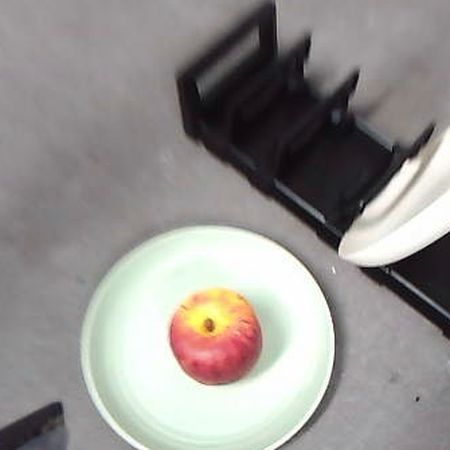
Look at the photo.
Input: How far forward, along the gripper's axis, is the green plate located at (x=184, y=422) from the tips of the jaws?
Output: 12 inches.
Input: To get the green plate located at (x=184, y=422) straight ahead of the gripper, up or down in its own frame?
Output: Down.
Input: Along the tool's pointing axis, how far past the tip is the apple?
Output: 11 inches.
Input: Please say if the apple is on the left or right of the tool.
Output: Left.
